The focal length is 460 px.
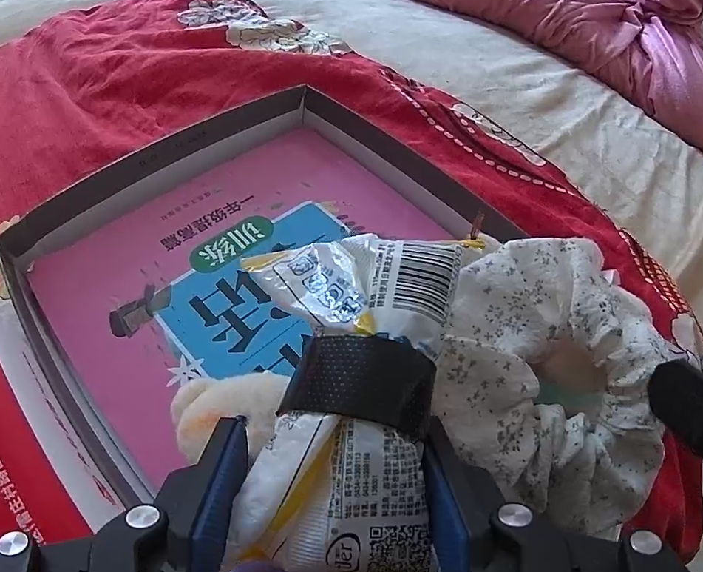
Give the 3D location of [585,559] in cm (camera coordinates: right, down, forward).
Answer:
(4.5, 5.0, 6.5)

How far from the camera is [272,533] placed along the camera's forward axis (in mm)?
88

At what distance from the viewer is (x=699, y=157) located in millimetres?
452

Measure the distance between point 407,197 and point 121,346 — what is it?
7.40 inches

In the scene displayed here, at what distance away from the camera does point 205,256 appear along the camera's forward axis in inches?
9.10

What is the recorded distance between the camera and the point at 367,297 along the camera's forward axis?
0.111 m

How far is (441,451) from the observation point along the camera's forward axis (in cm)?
9.7

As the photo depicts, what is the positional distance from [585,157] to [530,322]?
300 mm

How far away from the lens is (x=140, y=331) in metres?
0.200

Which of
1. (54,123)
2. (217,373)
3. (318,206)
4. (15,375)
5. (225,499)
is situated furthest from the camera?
(54,123)

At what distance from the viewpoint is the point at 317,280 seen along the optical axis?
11.9 centimetres

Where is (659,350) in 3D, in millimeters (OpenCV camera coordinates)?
(111, 21, 135)

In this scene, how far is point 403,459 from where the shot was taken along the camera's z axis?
0.308 feet

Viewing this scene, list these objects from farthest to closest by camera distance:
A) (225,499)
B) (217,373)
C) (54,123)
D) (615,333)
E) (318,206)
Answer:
(54,123)
(318,206)
(217,373)
(615,333)
(225,499)

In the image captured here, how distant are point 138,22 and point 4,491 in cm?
50.0

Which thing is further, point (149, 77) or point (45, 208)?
point (149, 77)

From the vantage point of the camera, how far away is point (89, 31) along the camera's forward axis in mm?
383

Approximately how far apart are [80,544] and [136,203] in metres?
0.215

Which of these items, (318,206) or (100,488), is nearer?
(100,488)

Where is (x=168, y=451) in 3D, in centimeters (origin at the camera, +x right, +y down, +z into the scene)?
(-7.7, 6.9, 17.1)

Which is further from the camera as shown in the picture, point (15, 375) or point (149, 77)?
point (149, 77)

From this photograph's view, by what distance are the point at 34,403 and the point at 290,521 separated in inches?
3.41

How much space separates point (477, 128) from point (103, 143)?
0.275m
